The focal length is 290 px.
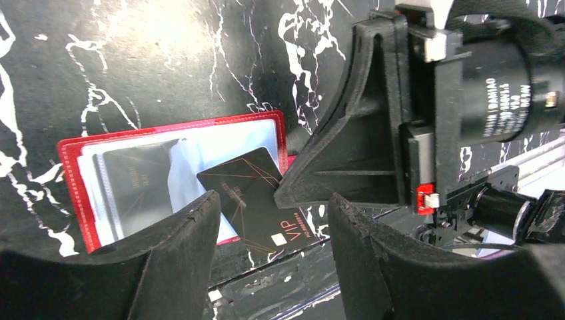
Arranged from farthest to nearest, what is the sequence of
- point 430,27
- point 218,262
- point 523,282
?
point 218,262 > point 430,27 > point 523,282

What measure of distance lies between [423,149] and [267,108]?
0.134m

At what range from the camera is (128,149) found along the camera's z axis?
19.8 centimetres

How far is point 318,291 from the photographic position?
0.317m

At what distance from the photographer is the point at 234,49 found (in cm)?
21.6

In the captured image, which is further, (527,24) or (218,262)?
(218,262)

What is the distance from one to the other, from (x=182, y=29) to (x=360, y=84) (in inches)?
5.23

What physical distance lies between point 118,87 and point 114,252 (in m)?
0.150

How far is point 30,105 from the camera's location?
16.9 centimetres

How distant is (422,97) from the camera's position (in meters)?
0.139

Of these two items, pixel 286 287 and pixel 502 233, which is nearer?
pixel 286 287

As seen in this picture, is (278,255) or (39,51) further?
(278,255)

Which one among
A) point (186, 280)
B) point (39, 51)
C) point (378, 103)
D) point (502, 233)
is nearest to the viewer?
point (186, 280)

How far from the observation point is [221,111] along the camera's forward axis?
0.222 metres

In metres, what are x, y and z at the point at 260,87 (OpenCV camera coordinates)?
(-0.013, -0.061, 0.233)

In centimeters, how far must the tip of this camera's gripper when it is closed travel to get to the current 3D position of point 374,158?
6.4

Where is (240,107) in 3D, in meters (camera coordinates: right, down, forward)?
(-0.029, -0.044, 0.228)

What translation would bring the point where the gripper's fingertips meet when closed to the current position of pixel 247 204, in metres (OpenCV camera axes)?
(-0.018, 0.011, 0.050)

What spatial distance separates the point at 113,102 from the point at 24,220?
3.65 inches

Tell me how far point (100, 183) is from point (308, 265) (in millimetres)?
209

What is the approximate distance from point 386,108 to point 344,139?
0.098 feet

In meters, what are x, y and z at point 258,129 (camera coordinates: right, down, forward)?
(-0.015, -0.027, 0.235)

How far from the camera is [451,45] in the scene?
105 millimetres

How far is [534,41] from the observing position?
12.5 cm

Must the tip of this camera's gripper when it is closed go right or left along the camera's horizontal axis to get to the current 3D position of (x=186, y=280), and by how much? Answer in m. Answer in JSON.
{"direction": "left", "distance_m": 0.027}

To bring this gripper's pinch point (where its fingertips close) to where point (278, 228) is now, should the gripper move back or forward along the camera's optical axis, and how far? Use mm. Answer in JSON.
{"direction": "forward", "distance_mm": 57}

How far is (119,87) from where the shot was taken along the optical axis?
0.188 metres
